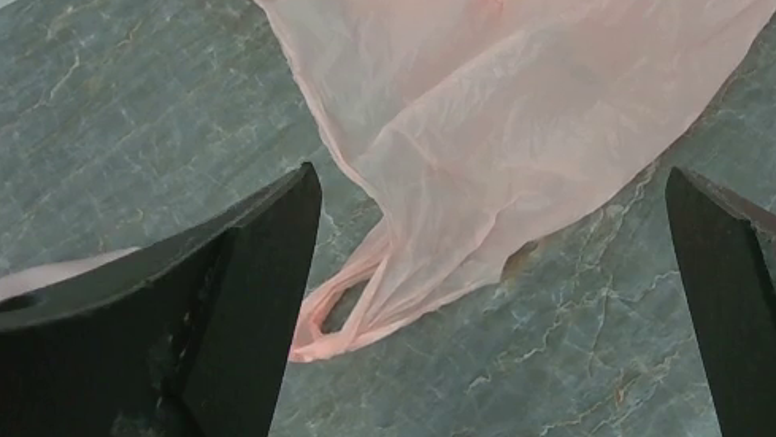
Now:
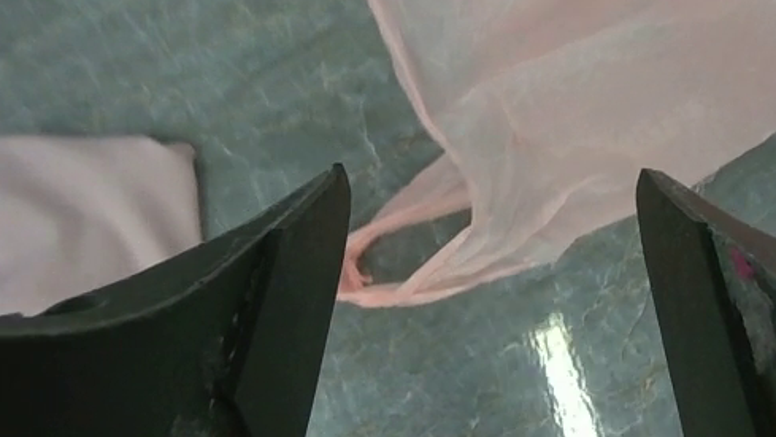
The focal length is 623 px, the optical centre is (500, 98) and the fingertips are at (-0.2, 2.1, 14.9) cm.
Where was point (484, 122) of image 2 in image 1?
[393, 155]
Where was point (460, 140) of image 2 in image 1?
[375, 176]
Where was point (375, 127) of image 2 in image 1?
[331, 201]
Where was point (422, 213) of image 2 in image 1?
[372, 262]
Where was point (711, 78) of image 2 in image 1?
[608, 78]
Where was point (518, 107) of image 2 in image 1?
[423, 137]
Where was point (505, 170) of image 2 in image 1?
[421, 196]
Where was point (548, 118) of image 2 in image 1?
[458, 144]
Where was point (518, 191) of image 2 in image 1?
[438, 215]
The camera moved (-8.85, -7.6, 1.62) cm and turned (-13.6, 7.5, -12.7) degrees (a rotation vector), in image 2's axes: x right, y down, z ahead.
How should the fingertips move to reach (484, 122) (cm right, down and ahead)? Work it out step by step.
Match in image 1: (393, 155)
Lens distortion: small
Without the rotation = (393, 155) rotated by (13.6, -7.5, 12.7) degrees = (311, -29)
Disparity in x = 311 - 484 = -173 px
Pixels from centre = 311 - 500 = -189 px
Depth = (focal length * move right - pixels from centre * move ahead) / disparity = (623 * (-8.85) - (-189) * 1.62) / (-173) = (-5513.55 - (-306.18)) / (-173) = -5207.37 / (-173) = 30.1 cm
Right of the camera = (x - centre x) * depth / focal length = (484 - 500) * 30.1 / 623 = -0.8 cm
Down from the camera = (y - centre y) * depth / focal length = (122 - 98) * 30.1 / 623 = 1.2 cm
From the fingertips = (right, down, depth) - fingertips = (-0.8, 1.2, 30.1) - (-0.2, 2.1, 14.9) = (-0.6, -0.9, 15.2) cm
Would the fingertips close on that exact spot? no
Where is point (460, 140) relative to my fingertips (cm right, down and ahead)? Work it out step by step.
Match in image 1: (375, 176)
Lens distortion: small
Without the rotation = (375, 176) rotated by (13.6, -7.5, 12.7) degrees = (289, -11)
Disparity in x = 289 - 460 = -171 px
Pixels from centre = 289 - 500 = -211 px
Depth = (focal length * move right - pixels from centre * move ahead) / disparity = (623 * (-8.85) - (-211) * 1.62) / (-171) = (-5513.55 - (-341.82)) / (-171) = -5171.73 / (-171) = 30.2 cm
Right of the camera = (x - centre x) * depth / focal length = (460 - 500) * 30.2 / 623 = -1.9 cm
Down from the camera = (y - centre y) * depth / focal length = (140 - 98) * 30.2 / 623 = 2.0 cm
From the fingertips = (right, down, depth) - fingertips = (-1.9, 2.0, 30.2) - (-0.2, 2.1, 14.9) = (-1.7, -0.1, 15.3) cm
Would the fingertips close on that exact spot? no
